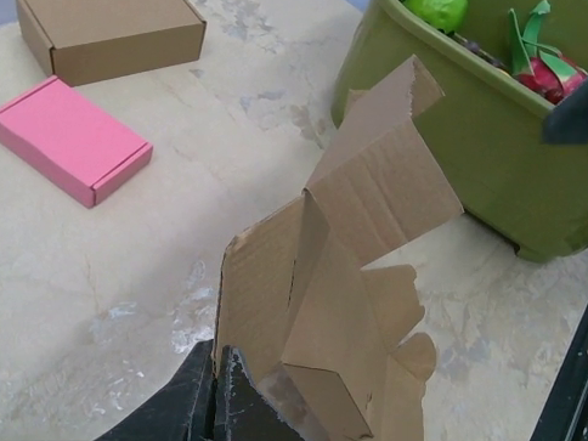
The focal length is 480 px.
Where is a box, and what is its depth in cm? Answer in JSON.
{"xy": [103, 30], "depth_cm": 49.0}
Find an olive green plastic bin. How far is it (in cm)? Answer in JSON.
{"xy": [554, 198], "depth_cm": 47.3}
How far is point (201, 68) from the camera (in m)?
0.576
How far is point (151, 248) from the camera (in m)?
0.435
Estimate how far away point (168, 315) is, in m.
0.407
